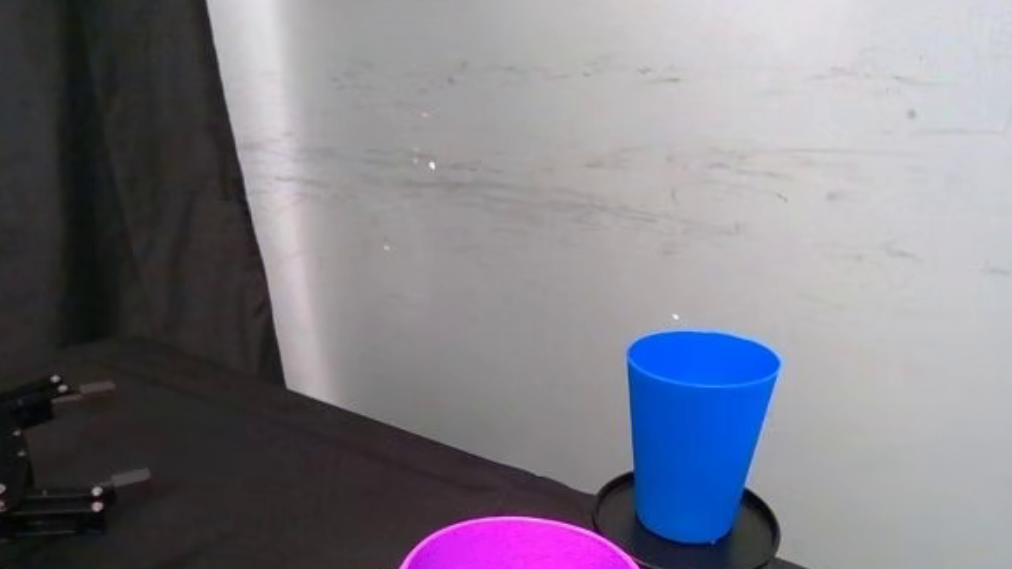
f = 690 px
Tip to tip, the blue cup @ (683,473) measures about 9.5 cm.
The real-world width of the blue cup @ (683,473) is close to 5.2 cm.
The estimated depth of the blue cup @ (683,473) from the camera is 28.9 cm.
